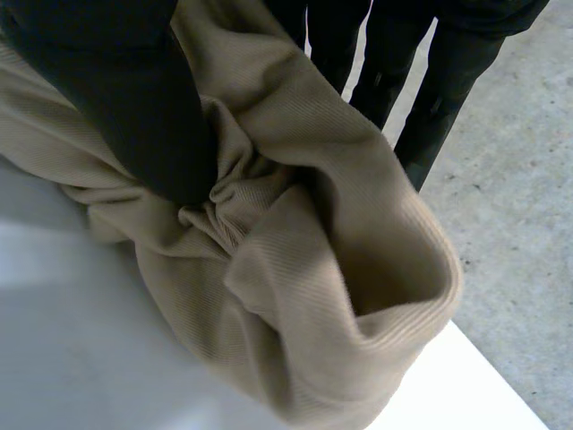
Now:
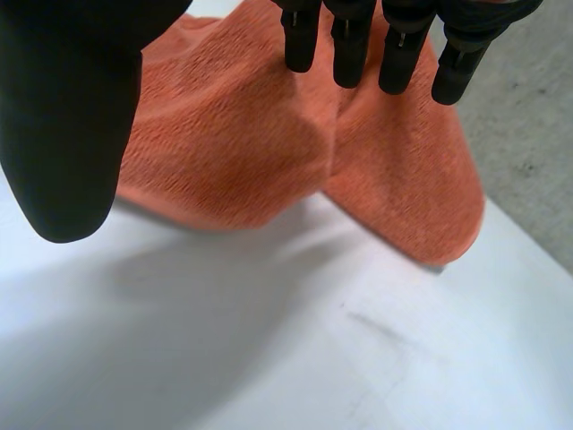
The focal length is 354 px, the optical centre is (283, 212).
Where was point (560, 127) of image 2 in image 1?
[494, 224]
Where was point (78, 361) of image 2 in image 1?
out of view
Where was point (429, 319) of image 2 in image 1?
out of view
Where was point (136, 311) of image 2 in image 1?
out of view
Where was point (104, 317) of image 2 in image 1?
out of view
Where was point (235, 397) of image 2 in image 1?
out of view
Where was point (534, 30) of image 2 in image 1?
[468, 128]
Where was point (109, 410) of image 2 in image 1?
out of view
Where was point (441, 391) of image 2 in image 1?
out of view
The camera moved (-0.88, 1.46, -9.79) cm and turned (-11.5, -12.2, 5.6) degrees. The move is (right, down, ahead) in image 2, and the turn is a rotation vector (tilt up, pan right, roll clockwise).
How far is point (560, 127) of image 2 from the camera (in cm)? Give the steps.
Same point in image 1: (494, 224)
Lens distortion: small
Without the rotation = (494, 224) rotated by (11.5, 12.2, -5.6) degrees = (616, 119)
Parallax in x = 616 - 560 = 56 px
Pixels from centre = 616 - 283 = 333 px
Depth = (focal length × move right - pixels from centre × move ahead) / parallax = (354 × (-0.88) - 333 × (-9.79)) / 56 = (-311.52 - (-3260.07)) / 56 = 2948.55 / 56 = 52.7 cm
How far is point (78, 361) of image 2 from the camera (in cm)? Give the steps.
Same point in image 1: out of view, so can't triangulate
Depth by eye ≈ 12.1 cm
